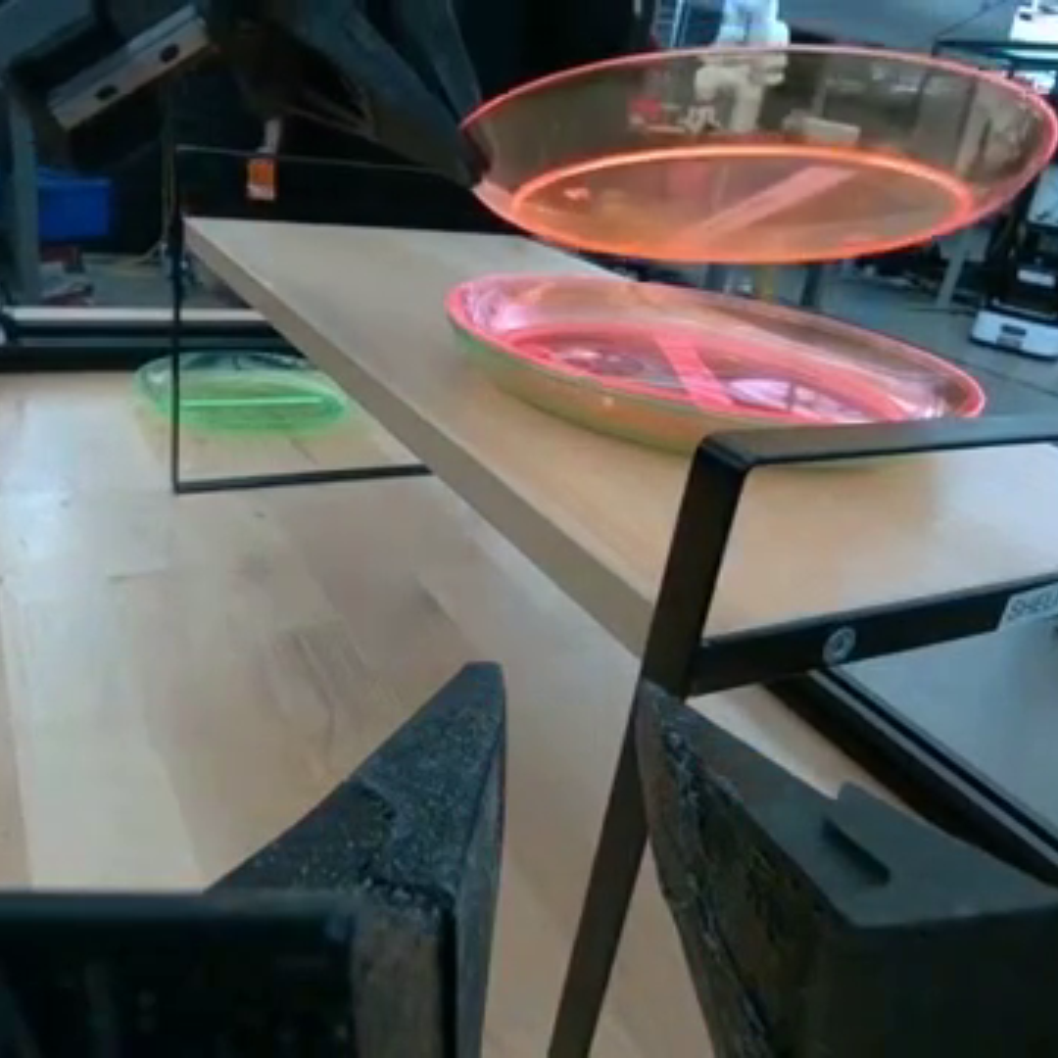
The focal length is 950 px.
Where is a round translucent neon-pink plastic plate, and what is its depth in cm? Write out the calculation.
Pixel: (718, 157)
Opposite edges: (483, 155), (1050, 155)
Size in pixels = 1050 - 483 = 567 px
True size ≈ 12.8 cm
Distance from the camera = focal length * true size / size in pixels = 950 * 12.8 / 567 = 21.4 cm
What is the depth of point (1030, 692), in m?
1.98
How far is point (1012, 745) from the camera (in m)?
1.79
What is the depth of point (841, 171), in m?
0.20
